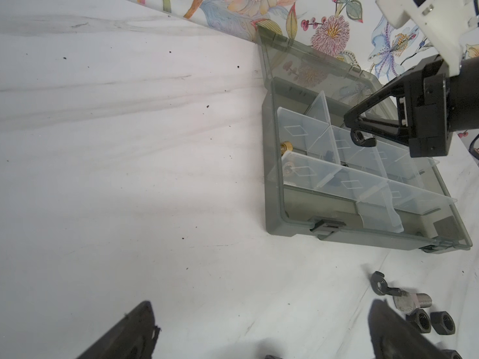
Projected onto the approach axis, the distance from the fingertips to the small black six-sided metal nut located at 442,322 comes to 0.102 meters.
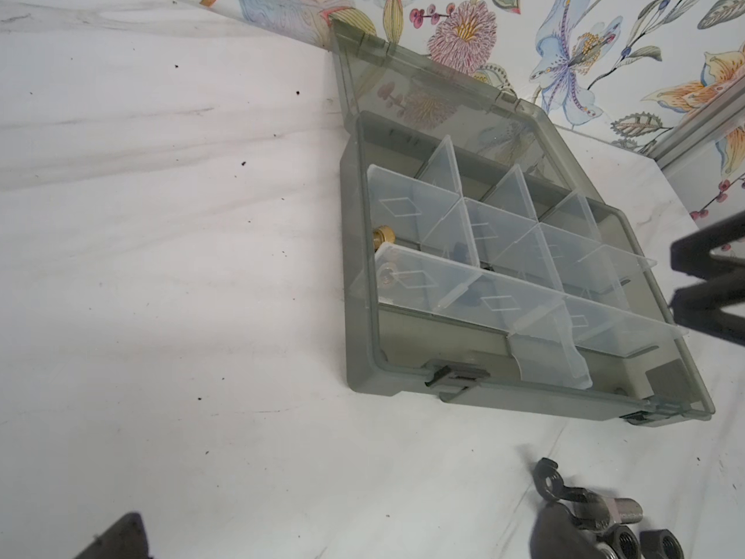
Projected onto the approach axis, the distance from the fingertips to the small black six-sided metal nut located at 620,536 comes to 0.101 meters.
